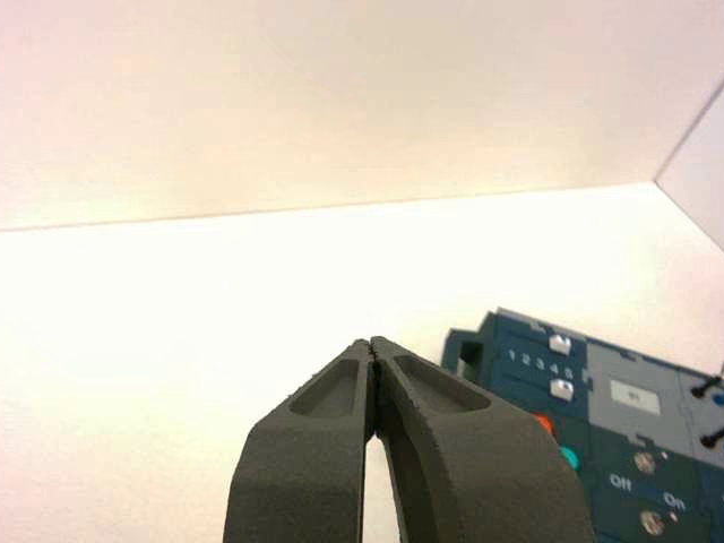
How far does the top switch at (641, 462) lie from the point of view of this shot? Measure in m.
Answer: 0.459
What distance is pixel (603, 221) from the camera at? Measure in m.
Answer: 0.836
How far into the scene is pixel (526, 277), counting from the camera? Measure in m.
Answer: 0.715
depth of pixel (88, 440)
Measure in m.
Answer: 0.462
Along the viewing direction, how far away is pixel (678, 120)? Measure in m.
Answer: 0.835
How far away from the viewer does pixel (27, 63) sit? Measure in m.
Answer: 0.481
